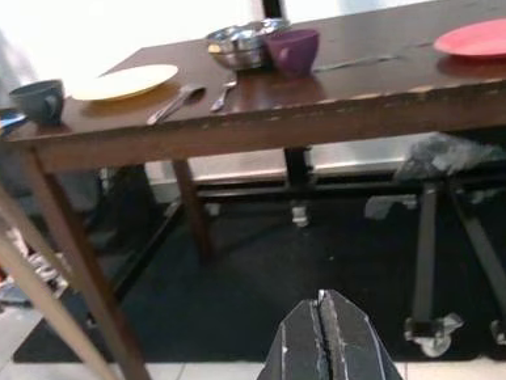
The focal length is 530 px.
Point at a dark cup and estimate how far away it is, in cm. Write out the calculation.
Position in the image: (39, 101)
Edge pixels: (13, 102), (63, 102)
Size in the image = 63 - 13 = 50 px
Physical size: about 7.9 cm
Distance from the camera = focal length * physical size / size in the image = 530 * 7.9 / 50 = 83.7 cm
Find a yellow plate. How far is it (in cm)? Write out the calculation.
Position in the image: (123, 83)
Edge pixels: (73, 96), (177, 70)
Size in the image = sqrt((177 - 73)^2 + (96 - 70)^2) = 107 px
Physical size: about 20.0 cm
Distance from the camera = focal length * physical size / size in the image = 530 * 20.0 / 107 = 99.1 cm
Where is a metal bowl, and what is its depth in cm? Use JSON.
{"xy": [235, 46], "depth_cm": 92.6}
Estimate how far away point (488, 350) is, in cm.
109.9
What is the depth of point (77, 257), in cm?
95.5
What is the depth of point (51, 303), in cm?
102.2
